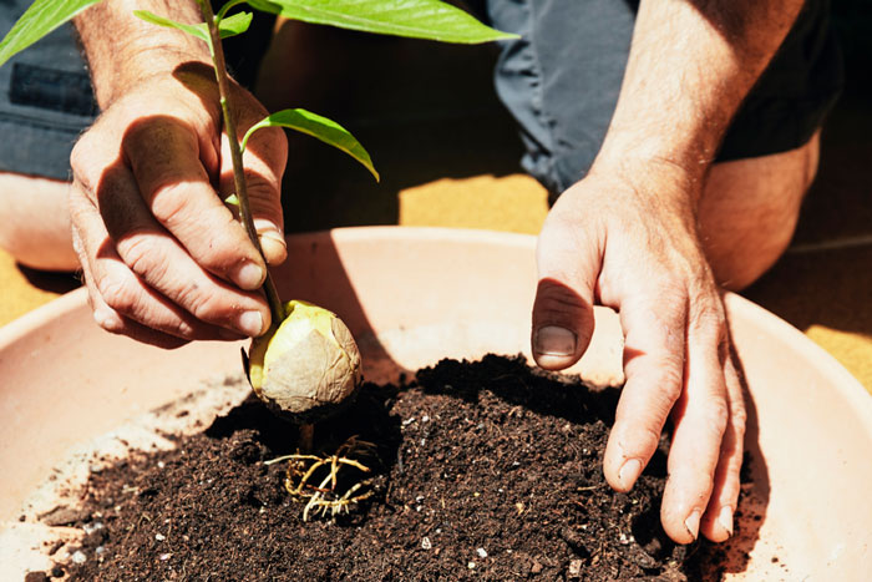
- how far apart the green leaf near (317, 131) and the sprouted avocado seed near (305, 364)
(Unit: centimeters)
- 10.2 centimeters
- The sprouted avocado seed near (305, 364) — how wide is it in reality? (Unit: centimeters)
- 4.8 centimeters
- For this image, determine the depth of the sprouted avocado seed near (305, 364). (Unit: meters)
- 0.480 meters
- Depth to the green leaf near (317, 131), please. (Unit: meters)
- 0.435 meters
